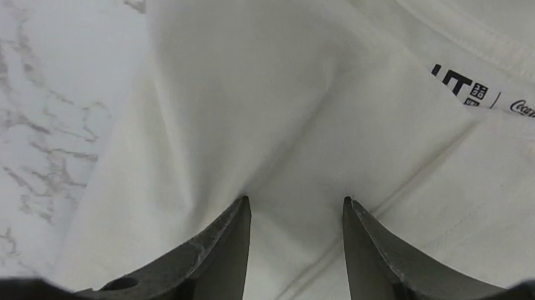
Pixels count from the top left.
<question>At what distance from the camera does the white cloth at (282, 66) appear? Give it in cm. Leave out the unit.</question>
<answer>14.8</answer>
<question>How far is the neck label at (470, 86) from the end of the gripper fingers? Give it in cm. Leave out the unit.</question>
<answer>7.9</answer>
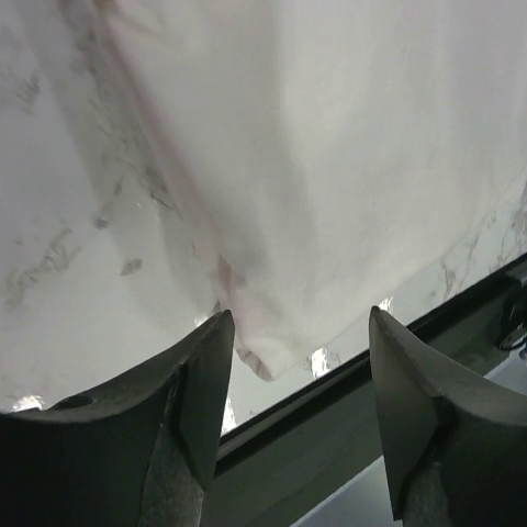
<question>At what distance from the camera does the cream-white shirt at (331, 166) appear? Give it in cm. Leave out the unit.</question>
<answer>19.2</answer>
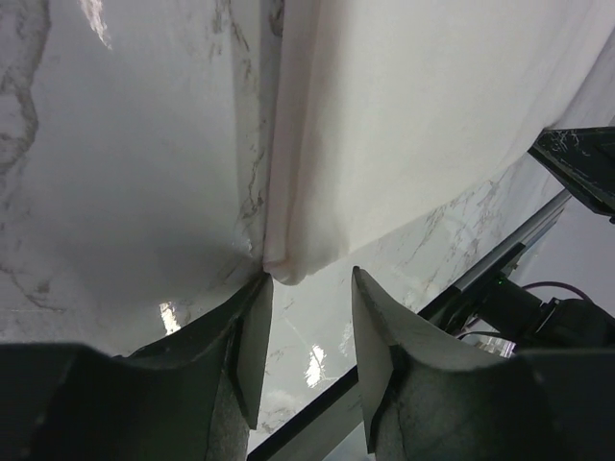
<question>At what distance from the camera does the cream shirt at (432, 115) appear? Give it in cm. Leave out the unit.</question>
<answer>16.0</answer>
